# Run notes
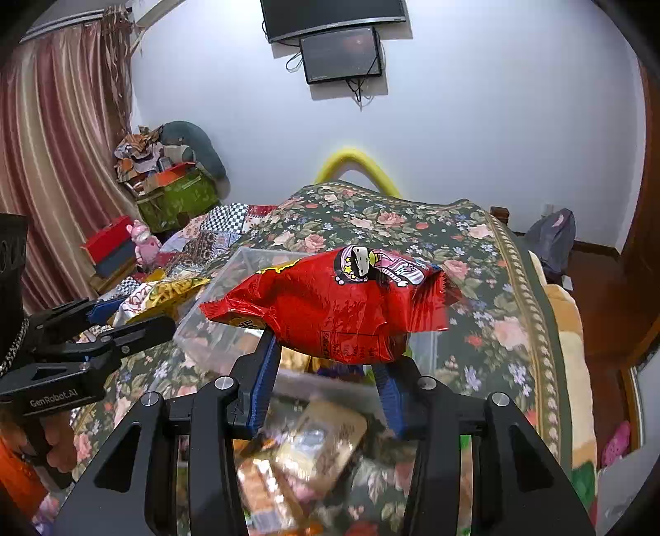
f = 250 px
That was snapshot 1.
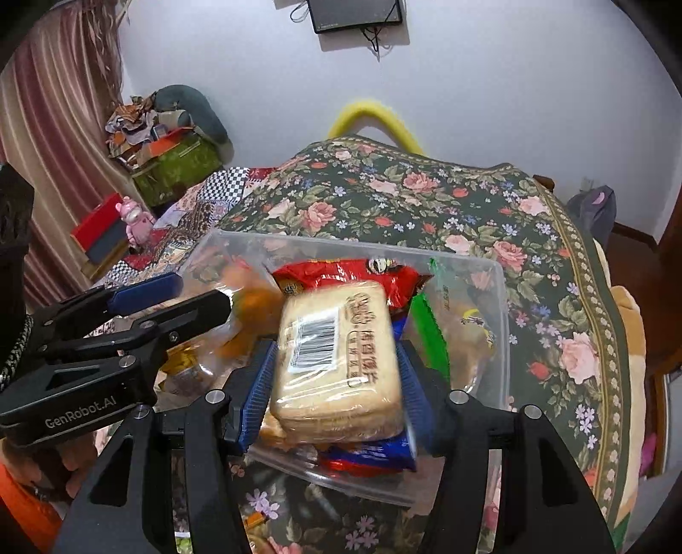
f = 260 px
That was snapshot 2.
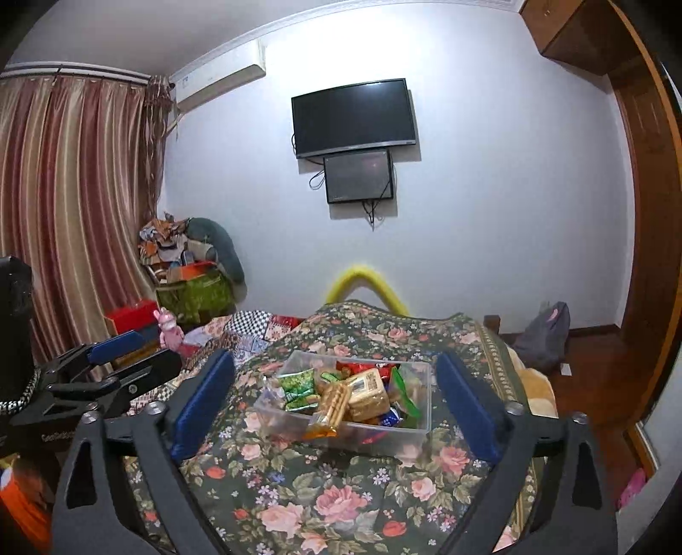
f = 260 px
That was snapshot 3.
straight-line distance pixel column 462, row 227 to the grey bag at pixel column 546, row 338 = 82 cm
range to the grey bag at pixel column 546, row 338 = 108 cm
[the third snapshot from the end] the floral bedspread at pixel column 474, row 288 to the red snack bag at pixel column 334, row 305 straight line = 34 cm
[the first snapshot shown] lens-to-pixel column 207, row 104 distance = 130 cm
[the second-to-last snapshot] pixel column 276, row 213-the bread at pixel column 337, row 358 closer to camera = The bread at pixel column 337, row 358
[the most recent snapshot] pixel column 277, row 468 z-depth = 31 cm
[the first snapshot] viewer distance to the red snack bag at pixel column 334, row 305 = 9 cm
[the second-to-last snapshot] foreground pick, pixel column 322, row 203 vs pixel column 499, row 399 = Pixel column 499, row 399
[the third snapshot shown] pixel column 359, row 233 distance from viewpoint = 159 cm
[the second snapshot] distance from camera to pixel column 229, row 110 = 124 cm
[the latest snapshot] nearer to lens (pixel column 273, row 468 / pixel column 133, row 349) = Pixel column 133, row 349
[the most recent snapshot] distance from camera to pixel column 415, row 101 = 125 cm
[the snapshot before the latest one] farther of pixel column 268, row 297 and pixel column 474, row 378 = Pixel column 268, row 297
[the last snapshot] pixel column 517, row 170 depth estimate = 119 cm
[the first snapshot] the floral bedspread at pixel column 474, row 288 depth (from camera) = 34 cm
